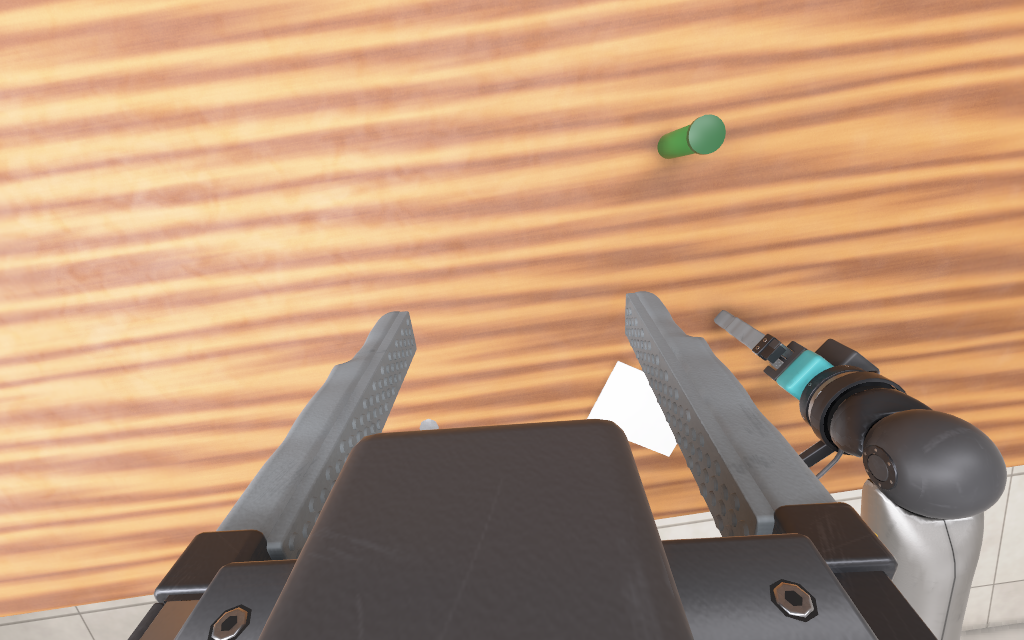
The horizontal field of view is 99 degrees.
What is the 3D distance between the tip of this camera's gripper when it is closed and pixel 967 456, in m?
0.298

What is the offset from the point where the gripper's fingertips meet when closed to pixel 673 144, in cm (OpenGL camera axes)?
(15.2, 16.8, -25.4)

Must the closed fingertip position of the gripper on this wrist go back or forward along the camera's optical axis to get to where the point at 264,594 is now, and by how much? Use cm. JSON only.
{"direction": "back", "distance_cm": 11.1}

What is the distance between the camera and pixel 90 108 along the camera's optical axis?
0.447 metres

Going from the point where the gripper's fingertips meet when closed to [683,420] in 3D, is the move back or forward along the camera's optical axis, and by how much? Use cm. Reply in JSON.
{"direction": "back", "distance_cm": 6.1}

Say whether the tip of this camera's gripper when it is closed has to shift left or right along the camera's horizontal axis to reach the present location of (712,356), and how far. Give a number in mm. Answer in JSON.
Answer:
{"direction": "right", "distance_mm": 51}

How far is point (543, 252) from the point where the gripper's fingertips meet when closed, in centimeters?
33.5

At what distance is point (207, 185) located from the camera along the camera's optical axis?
1.537 ft

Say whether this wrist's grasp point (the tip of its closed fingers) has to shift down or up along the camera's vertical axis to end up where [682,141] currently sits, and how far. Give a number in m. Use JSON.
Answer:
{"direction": "up", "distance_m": 0.163}

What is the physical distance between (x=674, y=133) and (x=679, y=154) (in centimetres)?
2.0

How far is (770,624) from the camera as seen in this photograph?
49 mm

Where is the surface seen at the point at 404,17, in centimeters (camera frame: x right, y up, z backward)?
(-10.5, 29.4, -43.0)

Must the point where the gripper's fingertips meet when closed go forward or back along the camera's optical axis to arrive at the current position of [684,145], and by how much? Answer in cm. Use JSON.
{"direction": "forward", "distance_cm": 23.2}

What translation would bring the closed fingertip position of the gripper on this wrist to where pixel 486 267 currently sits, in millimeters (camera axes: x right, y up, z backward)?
(-31, 60, -328)

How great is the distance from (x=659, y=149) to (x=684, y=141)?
0.219 ft

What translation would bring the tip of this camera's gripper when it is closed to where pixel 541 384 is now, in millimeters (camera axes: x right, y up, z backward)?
(34, -78, -368)

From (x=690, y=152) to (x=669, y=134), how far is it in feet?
0.154

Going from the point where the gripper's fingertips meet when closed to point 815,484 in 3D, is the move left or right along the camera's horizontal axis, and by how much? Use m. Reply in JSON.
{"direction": "right", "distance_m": 0.051}

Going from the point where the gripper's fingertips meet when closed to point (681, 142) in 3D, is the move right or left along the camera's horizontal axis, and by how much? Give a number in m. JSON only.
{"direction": "right", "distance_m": 0.153}

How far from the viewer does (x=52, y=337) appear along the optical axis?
0.510 meters
